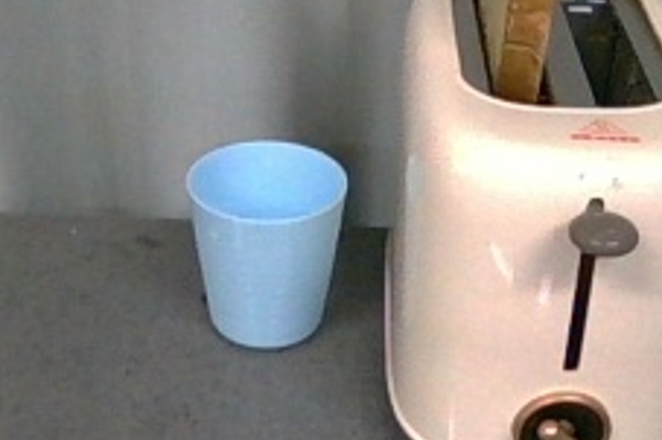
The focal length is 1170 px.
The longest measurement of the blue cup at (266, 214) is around 11 cm.
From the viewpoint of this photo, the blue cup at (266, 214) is 60 cm away.
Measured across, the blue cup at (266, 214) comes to 6 cm.
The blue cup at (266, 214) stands 8 cm high.
